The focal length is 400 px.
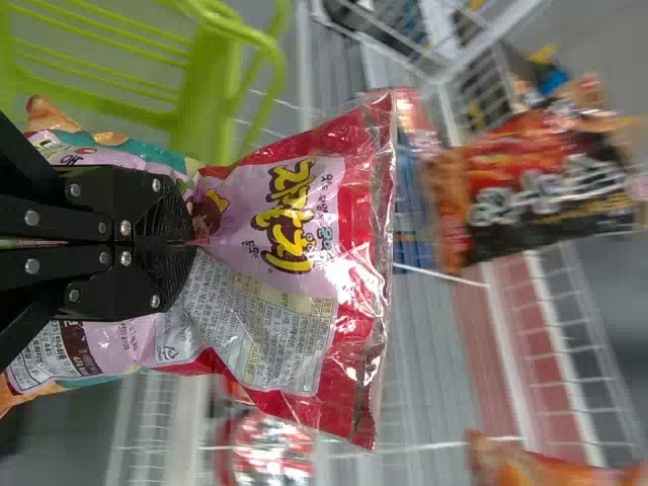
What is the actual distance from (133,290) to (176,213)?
0.037m

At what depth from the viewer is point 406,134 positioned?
54.5cm

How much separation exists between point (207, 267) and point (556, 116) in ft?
1.257

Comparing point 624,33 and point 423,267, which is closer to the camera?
point 423,267

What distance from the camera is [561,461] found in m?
0.317

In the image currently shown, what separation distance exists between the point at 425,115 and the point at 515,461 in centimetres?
44.3

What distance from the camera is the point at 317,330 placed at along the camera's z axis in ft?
0.509

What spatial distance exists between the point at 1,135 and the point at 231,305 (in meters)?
0.097

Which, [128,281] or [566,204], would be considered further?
[566,204]

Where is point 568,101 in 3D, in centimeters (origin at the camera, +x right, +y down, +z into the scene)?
(24.0, -13.9, 39.5)

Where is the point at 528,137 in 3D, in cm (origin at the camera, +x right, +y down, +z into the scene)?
(20.3, -10.6, 40.4)

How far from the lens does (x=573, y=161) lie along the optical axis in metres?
0.375

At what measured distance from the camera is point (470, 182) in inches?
16.80

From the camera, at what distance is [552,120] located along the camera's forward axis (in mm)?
396

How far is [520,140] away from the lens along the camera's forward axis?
40.7cm

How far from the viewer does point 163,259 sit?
15.2cm

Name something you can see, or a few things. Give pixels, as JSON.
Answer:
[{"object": "bag", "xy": [294, 213]}]

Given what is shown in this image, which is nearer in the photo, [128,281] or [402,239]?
[128,281]
